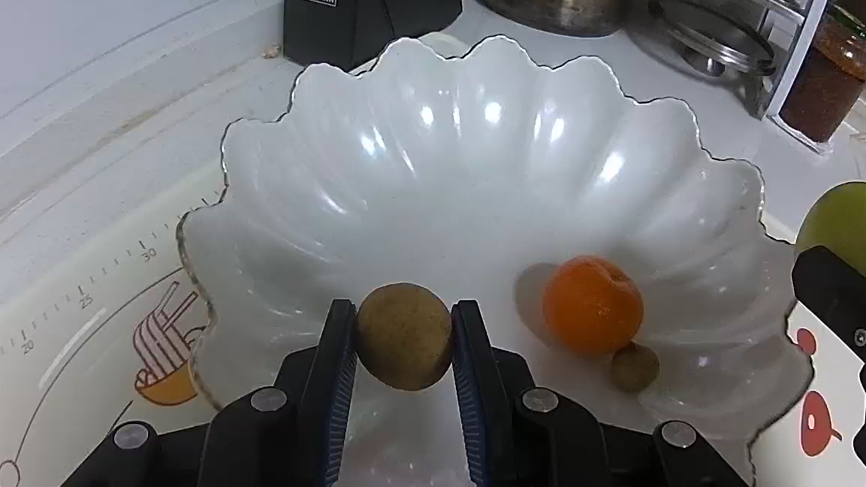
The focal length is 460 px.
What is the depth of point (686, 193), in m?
0.236
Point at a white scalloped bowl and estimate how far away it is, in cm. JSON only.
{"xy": [465, 176], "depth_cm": 27.8}
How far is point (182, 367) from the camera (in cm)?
19.7
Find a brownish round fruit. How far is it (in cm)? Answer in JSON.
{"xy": [402, 318], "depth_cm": 10.8}
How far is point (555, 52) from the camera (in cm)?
43.0
